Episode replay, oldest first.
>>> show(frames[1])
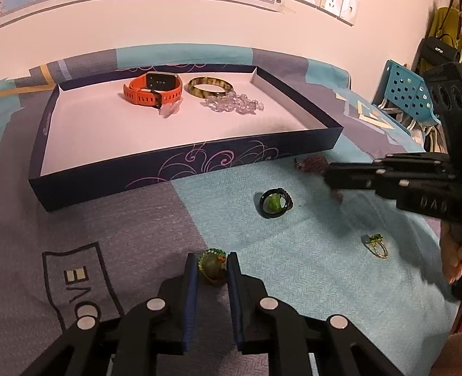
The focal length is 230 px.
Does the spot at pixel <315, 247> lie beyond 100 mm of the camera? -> Yes.
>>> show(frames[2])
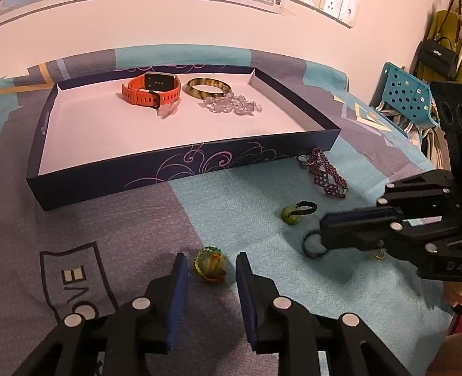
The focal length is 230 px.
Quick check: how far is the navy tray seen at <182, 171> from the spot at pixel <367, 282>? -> 167 mm.
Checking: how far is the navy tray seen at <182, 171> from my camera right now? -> 169 mm.
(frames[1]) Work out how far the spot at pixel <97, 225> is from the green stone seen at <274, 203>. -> 123 mm.
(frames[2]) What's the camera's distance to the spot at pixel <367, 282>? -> 143 mm.
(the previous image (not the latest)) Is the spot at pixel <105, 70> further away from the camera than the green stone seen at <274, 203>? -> Yes.
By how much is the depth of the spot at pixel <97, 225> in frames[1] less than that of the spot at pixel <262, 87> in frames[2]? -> 207 mm.
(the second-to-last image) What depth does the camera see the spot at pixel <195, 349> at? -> 94 mm.
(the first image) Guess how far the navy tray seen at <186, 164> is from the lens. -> 165 mm.
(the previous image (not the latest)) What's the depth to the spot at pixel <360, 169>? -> 162 mm.
